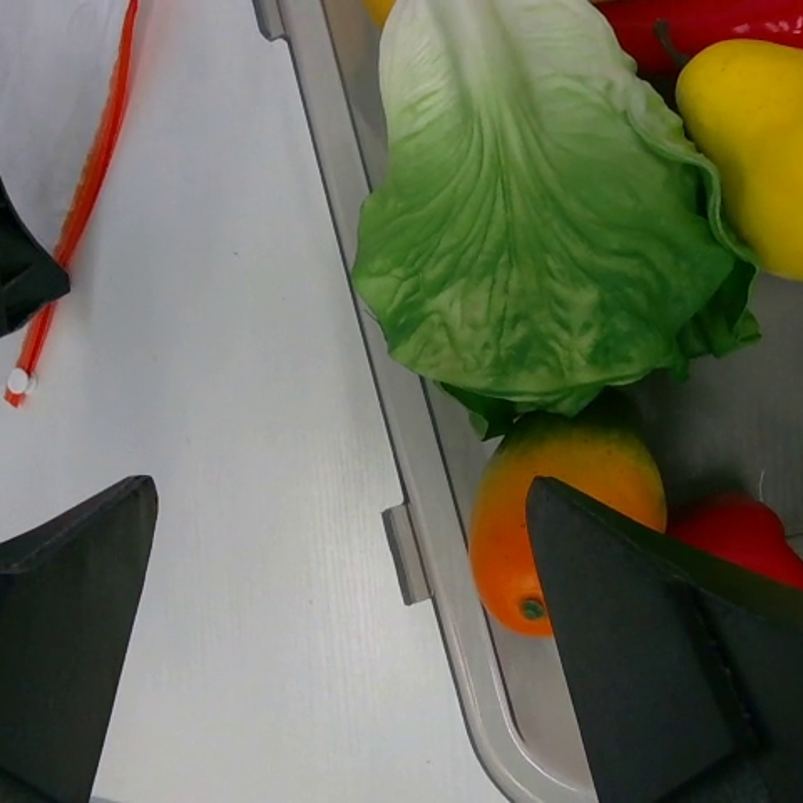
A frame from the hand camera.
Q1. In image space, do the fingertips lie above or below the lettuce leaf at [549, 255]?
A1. The fingertips appear below the lettuce leaf at [549, 255] in the camera image.

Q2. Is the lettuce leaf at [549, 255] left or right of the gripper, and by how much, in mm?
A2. About 64 millimetres to the right.

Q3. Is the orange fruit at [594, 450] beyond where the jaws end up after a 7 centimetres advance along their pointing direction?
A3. no

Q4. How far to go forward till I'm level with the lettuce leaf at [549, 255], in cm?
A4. Around 8.4 centimetres to go.

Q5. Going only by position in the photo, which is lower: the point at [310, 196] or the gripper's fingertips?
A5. The gripper's fingertips are lower in the photo.

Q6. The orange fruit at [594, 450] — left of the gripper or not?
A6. no

